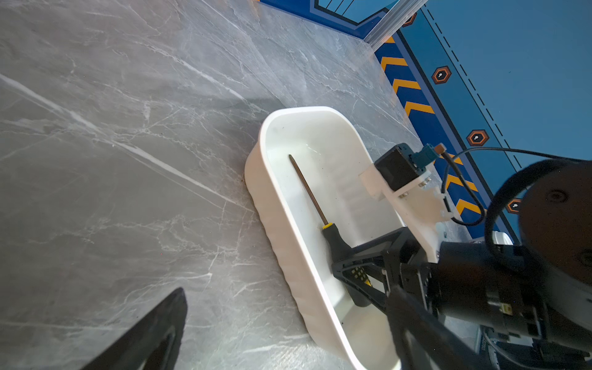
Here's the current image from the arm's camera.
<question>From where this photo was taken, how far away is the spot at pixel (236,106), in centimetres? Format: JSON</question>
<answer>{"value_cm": 26.3}</answer>
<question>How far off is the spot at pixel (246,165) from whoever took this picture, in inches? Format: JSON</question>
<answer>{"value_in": 8.7}</answer>
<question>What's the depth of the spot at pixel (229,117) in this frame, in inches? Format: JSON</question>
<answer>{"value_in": 9.9}</answer>
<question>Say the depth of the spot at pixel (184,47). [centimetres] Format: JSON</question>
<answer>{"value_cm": 24.9}</answer>
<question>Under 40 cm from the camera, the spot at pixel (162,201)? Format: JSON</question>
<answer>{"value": true}</answer>
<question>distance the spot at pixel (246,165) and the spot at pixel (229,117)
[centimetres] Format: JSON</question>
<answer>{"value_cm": 6.9}</answer>
